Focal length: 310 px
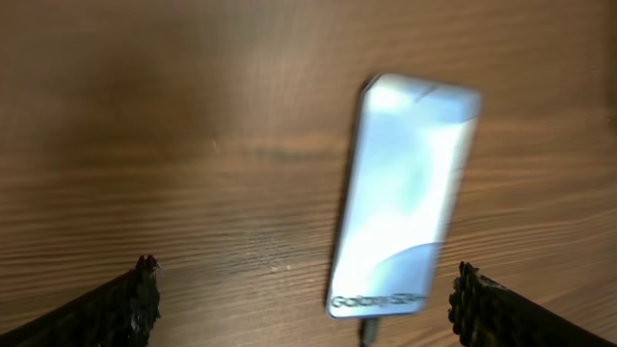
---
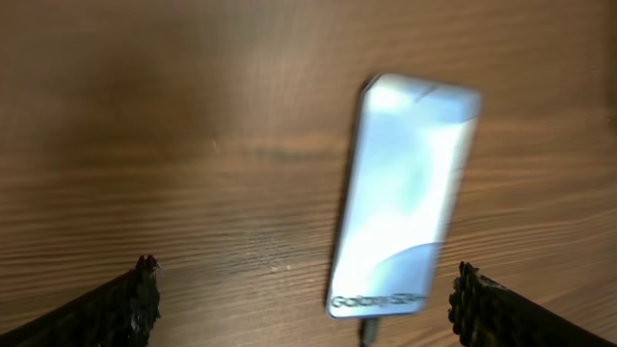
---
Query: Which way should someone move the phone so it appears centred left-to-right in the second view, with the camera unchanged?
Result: left
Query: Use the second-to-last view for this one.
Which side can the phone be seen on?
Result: right
